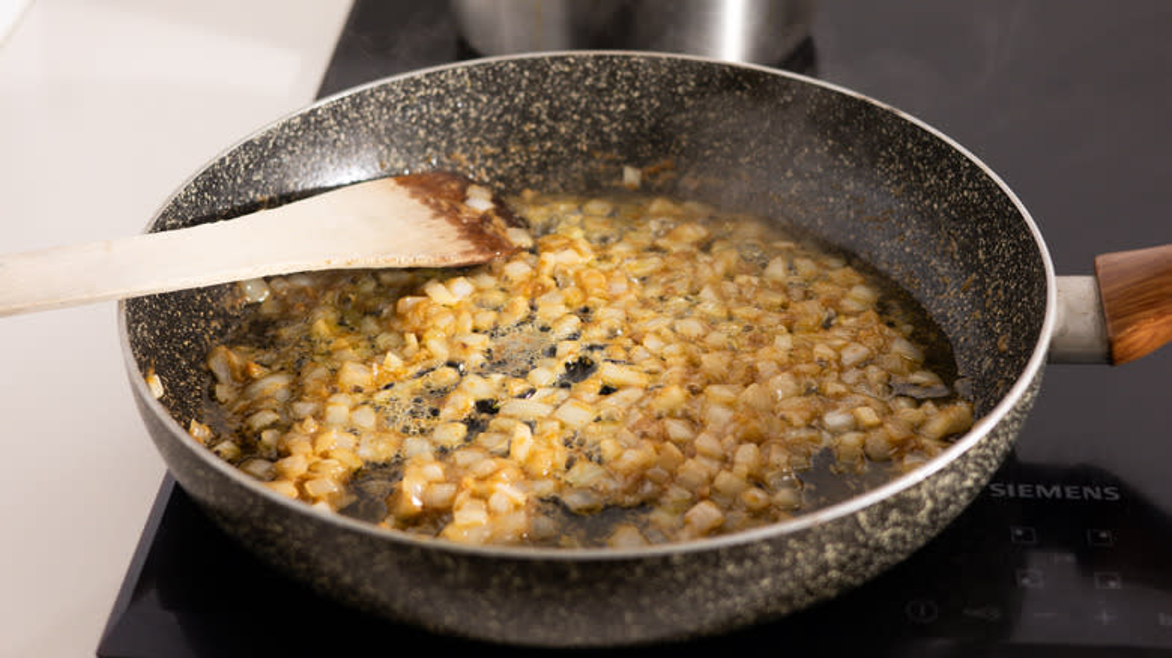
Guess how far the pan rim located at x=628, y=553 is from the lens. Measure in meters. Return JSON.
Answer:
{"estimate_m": 0.389}
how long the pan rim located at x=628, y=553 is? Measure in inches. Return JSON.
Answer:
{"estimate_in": 9.4}
